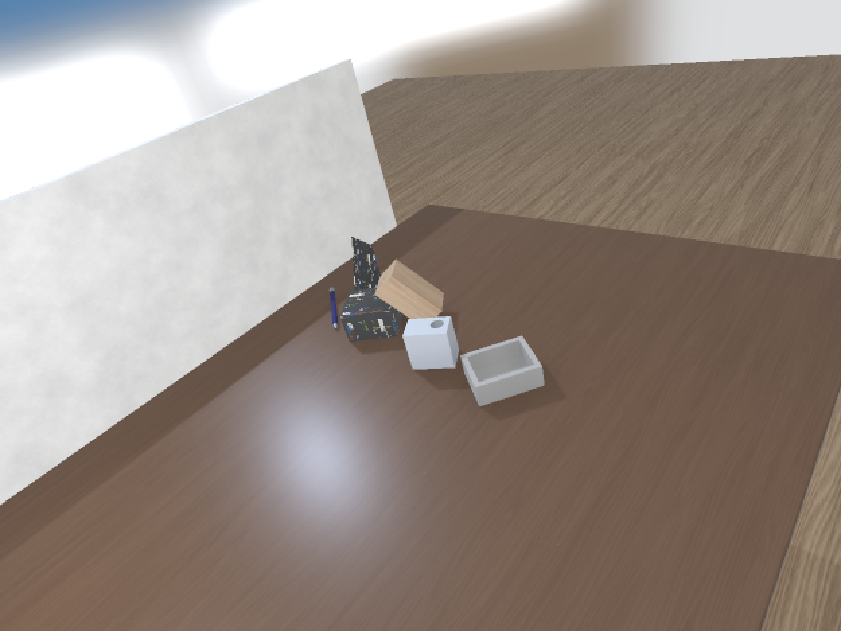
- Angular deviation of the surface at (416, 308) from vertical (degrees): 0
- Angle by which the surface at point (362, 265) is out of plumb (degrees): 16
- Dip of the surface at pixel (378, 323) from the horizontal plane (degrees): 90
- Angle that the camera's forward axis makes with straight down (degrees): 56
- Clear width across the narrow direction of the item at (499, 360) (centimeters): 5.5
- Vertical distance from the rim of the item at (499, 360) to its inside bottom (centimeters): 2.6
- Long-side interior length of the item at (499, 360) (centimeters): 7.4
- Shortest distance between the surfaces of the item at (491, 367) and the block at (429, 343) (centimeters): 2.0
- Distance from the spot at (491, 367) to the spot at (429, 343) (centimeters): 9.0
